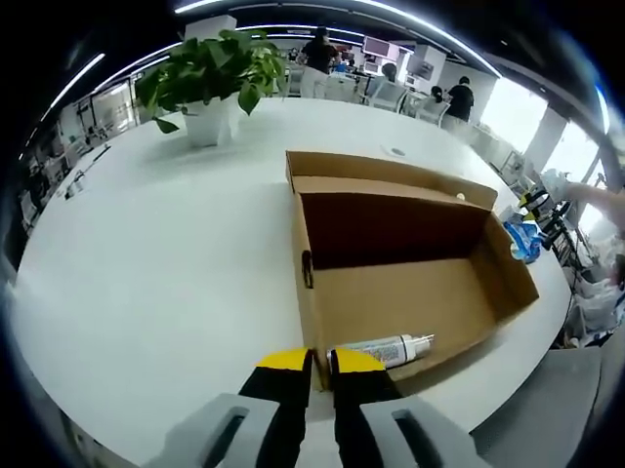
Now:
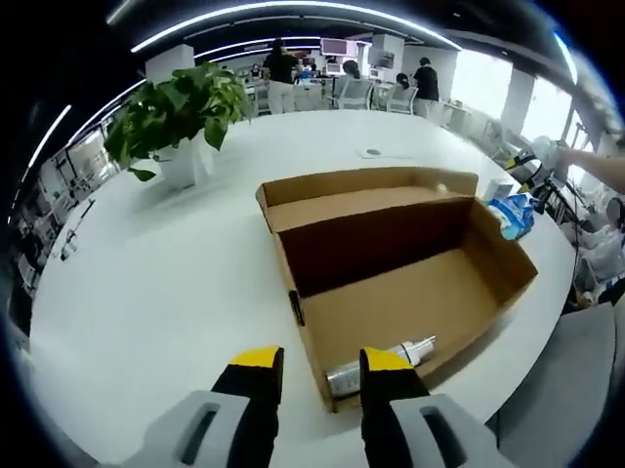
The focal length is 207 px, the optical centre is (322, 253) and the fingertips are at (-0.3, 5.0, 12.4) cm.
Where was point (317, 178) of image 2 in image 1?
[343, 159]
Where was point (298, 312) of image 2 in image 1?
[308, 275]
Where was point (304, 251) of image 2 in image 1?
[322, 220]
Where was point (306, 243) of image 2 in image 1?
[326, 211]
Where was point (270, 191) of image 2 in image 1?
[293, 160]
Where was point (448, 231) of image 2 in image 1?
[460, 240]
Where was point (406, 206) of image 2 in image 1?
[428, 200]
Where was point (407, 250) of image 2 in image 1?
[419, 247]
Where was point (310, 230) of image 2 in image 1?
[333, 199]
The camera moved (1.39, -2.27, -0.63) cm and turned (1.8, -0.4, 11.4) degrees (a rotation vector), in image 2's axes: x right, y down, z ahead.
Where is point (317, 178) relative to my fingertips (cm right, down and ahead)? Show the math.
In image 1: (343, 159)
Lens distortion: too large to triangulate
Depth ≈ 32.2 cm
Right of the camera ≈ -0.8 cm
Down from the camera ≈ -12.2 cm
From the fingertips = (right, down, depth) - fingertips = (-0.8, -12.2, 32.2) - (-0.3, 5.0, 12.4) = (-0.5, -17.2, 19.8) cm
Between the fingers? no
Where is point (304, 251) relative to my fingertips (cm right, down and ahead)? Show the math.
In image 1: (322, 220)
Lens distortion: small
Without the rotation = (322, 220) rotated by (-1.8, 0.4, -11.4) degrees = (318, 227)
Shift in y = 227 - 251 = -24 px
Pixels from centre = 227 - 253 = -26 px
Depth = (focal length * move down - pixels from centre * move ahead) / shift = (207 * (-2.27) - (-26) * (-0.63)) / (-24) = (-469.89 - 16.38) / (-24) = -486.27 / (-24) = 20.3 cm
Right of the camera = (x - centre x) * depth / focal length = (304 - 322) * 20.3 / 207 = -1.8 cm
Down from the camera = (y - centre y) * depth / focal length = (251 - 253) * 20.3 / 207 = -0.2 cm
From the fingertips = (right, down, depth) - fingertips = (-1.8, -0.2, 20.3) - (-0.3, 5.0, 12.4) = (-1.5, -5.2, 7.9) cm
Between the fingers? no
